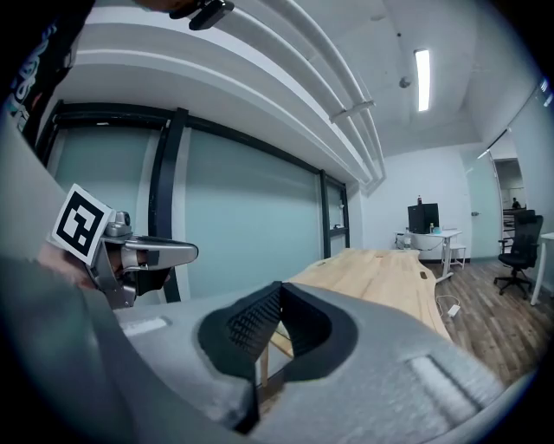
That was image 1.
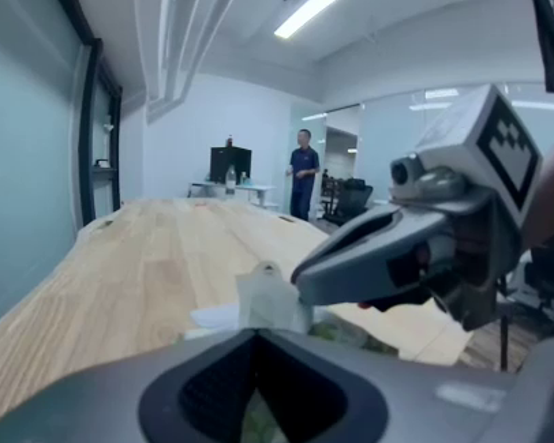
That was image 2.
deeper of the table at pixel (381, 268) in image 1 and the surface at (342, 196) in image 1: the surface at (342, 196) in image 1
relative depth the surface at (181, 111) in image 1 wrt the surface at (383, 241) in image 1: -2079 millimetres
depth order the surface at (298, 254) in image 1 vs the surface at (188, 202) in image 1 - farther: the surface at (298, 254) in image 1
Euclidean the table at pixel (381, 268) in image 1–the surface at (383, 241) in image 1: 2702 millimetres
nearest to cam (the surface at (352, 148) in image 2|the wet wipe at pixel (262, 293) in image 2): the wet wipe at pixel (262, 293) in image 2
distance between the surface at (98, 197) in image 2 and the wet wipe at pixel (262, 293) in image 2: 2027 millimetres
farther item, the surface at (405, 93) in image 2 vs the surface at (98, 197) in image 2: the surface at (405, 93) in image 2
